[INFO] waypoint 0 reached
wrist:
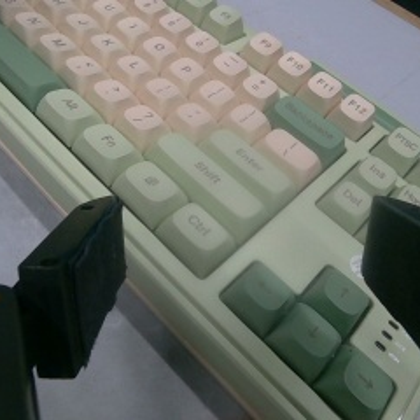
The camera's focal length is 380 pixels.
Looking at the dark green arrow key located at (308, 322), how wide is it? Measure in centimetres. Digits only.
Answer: 1.6
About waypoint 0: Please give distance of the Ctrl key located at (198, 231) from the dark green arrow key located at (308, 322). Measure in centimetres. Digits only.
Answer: 4.4
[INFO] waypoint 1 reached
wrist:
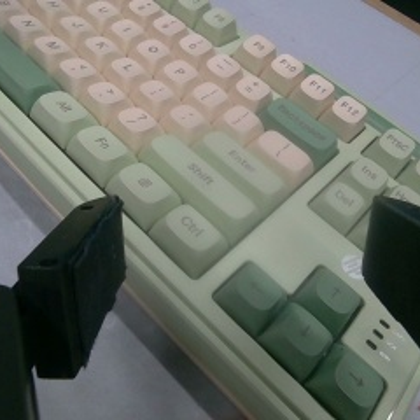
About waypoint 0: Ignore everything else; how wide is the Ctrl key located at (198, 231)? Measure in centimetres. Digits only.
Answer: 2.2
